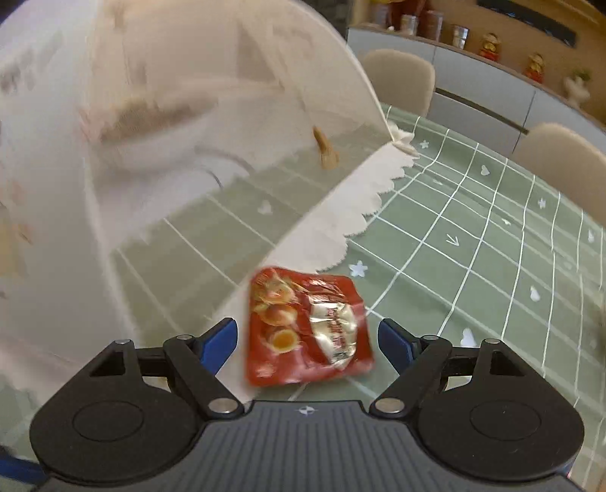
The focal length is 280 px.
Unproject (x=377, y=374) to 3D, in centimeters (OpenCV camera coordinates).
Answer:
(4.1, 6.9, 15.2)

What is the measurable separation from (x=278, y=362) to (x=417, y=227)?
0.177 meters

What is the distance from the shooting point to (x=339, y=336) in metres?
0.152

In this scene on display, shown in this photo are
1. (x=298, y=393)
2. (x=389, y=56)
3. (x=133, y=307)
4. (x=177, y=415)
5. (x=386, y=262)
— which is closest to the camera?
(x=177, y=415)

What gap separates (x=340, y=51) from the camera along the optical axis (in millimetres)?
280

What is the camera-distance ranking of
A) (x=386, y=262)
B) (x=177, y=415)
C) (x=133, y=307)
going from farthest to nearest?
(x=386, y=262), (x=133, y=307), (x=177, y=415)

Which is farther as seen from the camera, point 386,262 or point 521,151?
point 521,151

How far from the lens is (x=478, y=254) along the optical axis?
0.226 meters

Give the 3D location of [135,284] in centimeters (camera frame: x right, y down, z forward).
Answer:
(-12.7, 2.1, 18.0)

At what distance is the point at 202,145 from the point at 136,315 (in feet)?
0.704

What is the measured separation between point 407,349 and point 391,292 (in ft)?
0.320

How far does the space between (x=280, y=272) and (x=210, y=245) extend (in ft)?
0.232

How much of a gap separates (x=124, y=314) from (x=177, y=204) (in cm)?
16.4

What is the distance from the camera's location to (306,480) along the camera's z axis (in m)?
0.035

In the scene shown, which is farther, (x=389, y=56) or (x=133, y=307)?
(x=389, y=56)

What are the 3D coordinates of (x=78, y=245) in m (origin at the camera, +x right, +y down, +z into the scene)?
(-0.099, -0.005, 0.092)

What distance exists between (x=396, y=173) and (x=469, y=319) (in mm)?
190

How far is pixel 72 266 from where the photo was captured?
0.312 feet

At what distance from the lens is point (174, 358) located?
0.250ft

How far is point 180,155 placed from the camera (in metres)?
0.279

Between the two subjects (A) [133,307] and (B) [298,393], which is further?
(A) [133,307]

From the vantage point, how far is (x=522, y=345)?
0.163 m

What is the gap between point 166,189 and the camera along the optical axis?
261 mm
